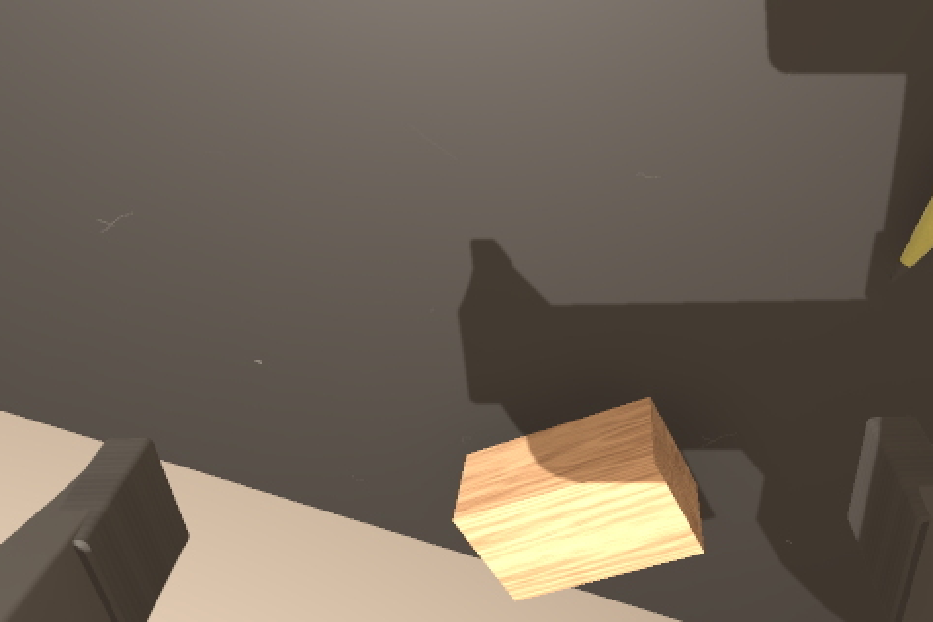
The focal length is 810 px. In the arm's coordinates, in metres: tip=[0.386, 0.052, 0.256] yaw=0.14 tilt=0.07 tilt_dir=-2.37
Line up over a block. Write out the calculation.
Block: at (579, 501)
Going straight down, the gripper lands at: (566, 97)
Error right in the picture ≈ 0.003 m
Error up in the picture ≈ -0.143 m
Picture right, in the arm's axes = (cos(yaw), sin(yaw)) = (cos(0.14), sin(0.14)) = (0.990, 0.140)
Picture up, in the arm's axes = (-sin(yaw), cos(yaw)) = (-0.140, 0.990)
Move = error right × picture right + error up × picture up = 0.003 × (0.990, 0.140) + (-0.143) × (-0.140, 0.990) = (0.023, -0.141) m
Goal = tip + move = (0.386, 0.052) + (0.023, -0.141) = (0.409, -0.089) m
Length of the move = √(0.023² + (-0.141)²) = 0.143 m
Lined up before the move (within 0.02 m)? 0.143 ≥ 0.02, so no
